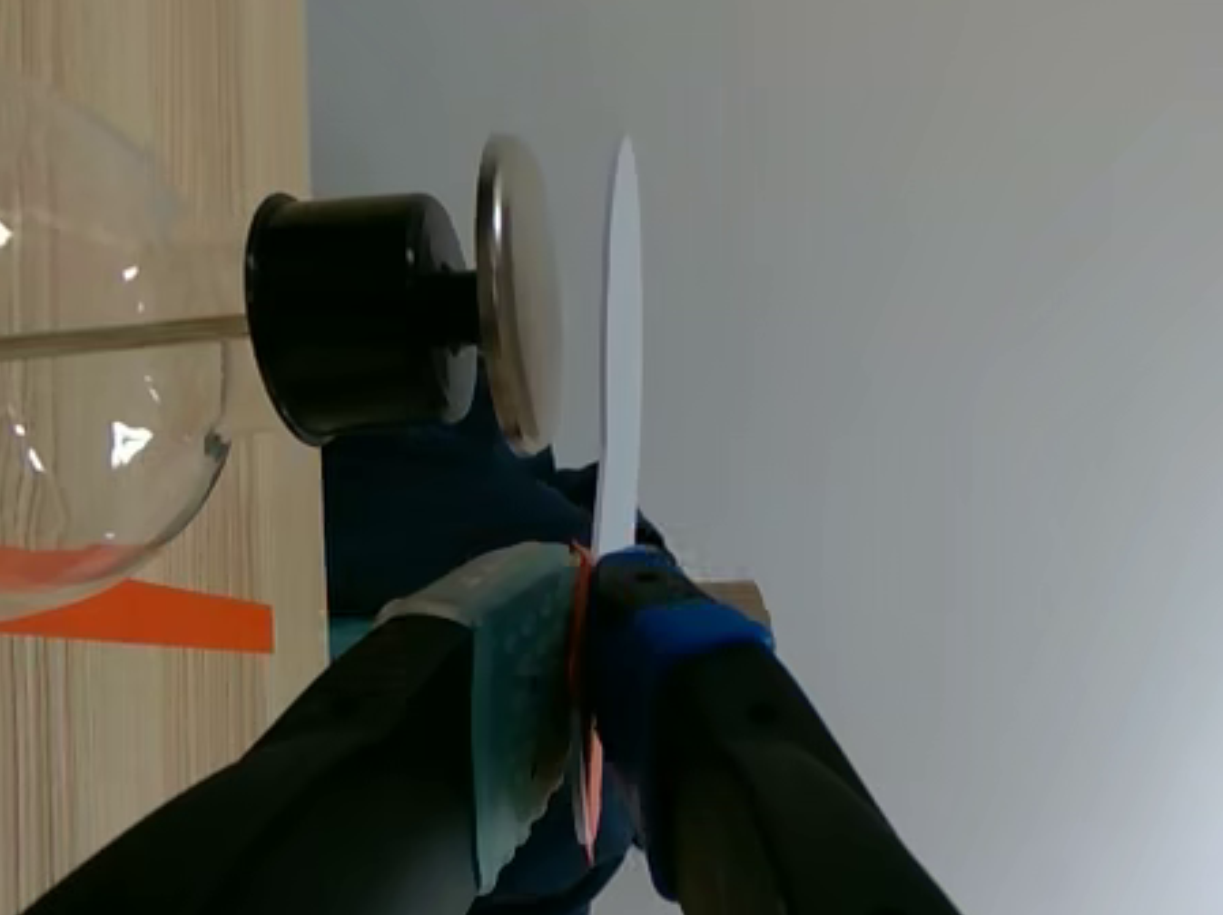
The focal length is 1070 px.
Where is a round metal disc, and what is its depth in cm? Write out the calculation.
Position in the image: (513, 238)
Edges: (508, 136), (528, 454)
Apparent span = √((528 - 508)² + (454 - 136)²) = 319 px
Actual span ≈ 4.7 cm
Distance = focal length × actual span / apparent span = 1070 × 4.7 / 319 = 15.8 cm
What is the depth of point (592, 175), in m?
0.915
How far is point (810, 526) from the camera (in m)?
1.126
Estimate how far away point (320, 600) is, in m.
0.480
